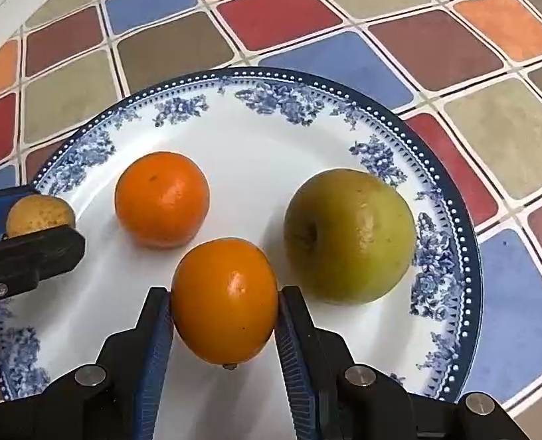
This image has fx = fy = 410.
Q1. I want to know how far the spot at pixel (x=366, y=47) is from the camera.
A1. The camera is 228 millimetres from the spot at pixel (x=366, y=47).

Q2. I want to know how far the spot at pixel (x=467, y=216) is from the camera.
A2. The camera is 157 millimetres from the spot at pixel (x=467, y=216).

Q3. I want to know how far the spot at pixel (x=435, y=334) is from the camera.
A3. The camera is 141 millimetres from the spot at pixel (x=435, y=334).

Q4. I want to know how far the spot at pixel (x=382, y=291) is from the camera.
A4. The camera is 137 millimetres from the spot at pixel (x=382, y=291).

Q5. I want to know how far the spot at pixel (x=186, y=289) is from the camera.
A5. The camera is 106 millimetres from the spot at pixel (x=186, y=289).

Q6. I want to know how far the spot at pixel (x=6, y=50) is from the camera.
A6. The camera is 274 millimetres from the spot at pixel (x=6, y=50).

